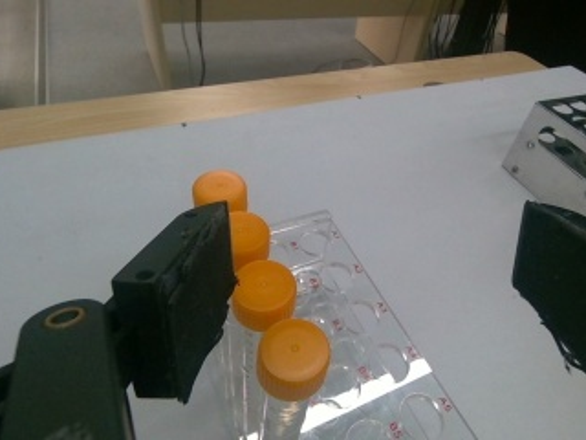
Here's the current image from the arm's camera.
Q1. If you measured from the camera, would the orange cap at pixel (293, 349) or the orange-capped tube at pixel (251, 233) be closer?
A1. The orange cap

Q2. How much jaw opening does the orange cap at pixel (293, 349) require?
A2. About 19 millimetres

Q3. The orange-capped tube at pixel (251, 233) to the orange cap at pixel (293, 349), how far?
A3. About 45 millimetres

